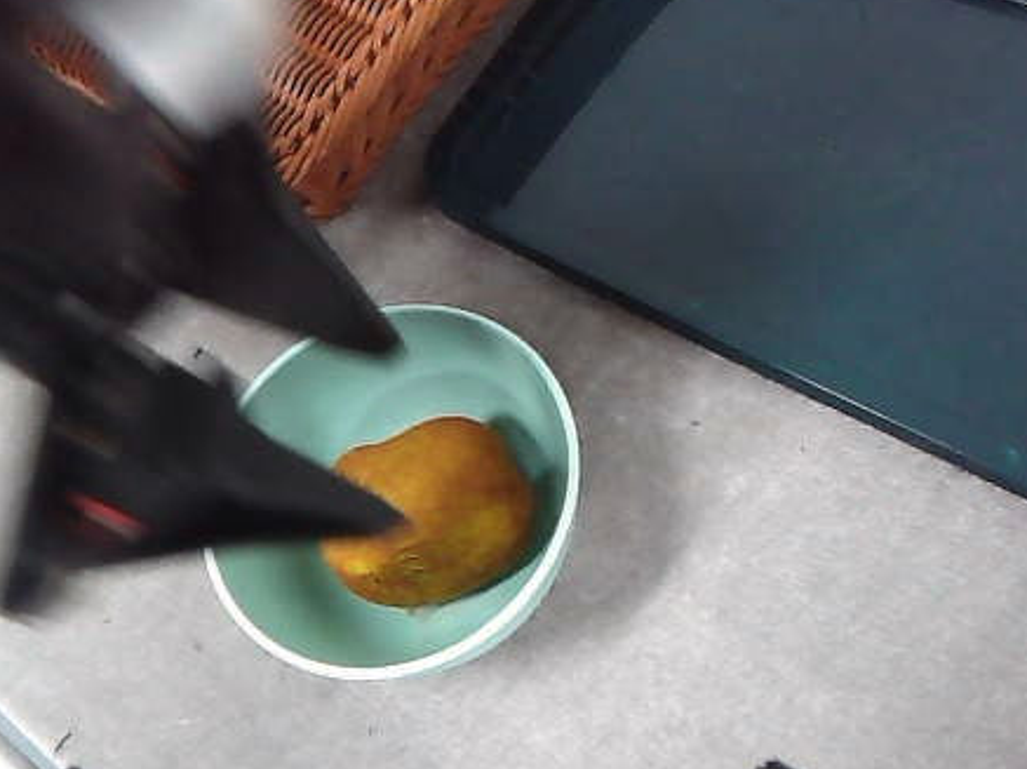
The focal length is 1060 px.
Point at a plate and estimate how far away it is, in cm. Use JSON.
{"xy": [828, 196], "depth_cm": 35.9}
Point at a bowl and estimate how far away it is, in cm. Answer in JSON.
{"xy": [269, 631], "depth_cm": 32.3}
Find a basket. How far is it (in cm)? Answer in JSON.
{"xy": [358, 55], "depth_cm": 36.4}
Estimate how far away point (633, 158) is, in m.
0.388
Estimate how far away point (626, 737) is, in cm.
32.4
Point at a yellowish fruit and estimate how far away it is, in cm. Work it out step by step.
Pixel: (438, 504)
Opposite edges: (322, 556), (526, 476)
Size in pixels = sqrt((526 - 322)^2 + (556 - 476)^2) = 219 px
Actual size ≈ 6.9 cm
Depth = focal length * actual size / size in pixels = 1060 * 6.9 / 219 = 33.4 cm
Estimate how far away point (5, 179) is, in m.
0.197
